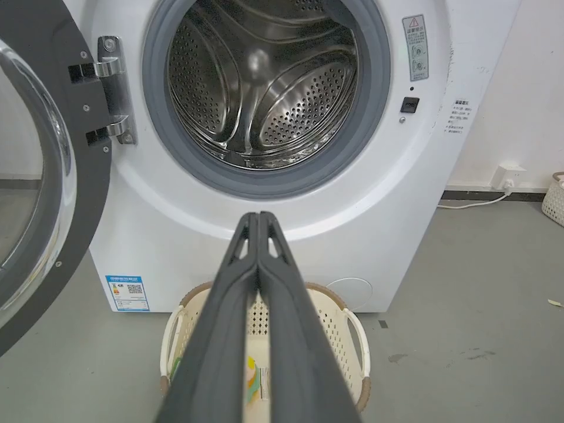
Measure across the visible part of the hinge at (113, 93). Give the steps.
Physical size ≈ 13.9 cm
Edges: (104, 35), (122, 143)
Size in pixels = √((122 − 104)² + (143 − 35)²) = 109 px
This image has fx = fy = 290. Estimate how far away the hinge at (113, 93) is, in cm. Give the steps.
Depth = focal length × physical size ÷ size in pixels = 290 × 13.9 ÷ 109 = 37.0 cm
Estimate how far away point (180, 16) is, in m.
0.335
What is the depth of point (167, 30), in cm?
34.7
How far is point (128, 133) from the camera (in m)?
0.412
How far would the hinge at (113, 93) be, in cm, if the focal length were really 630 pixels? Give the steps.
Depth = focal length × physical size ÷ size in pixels = 630 × 13.9 ÷ 109 = 80.3 cm
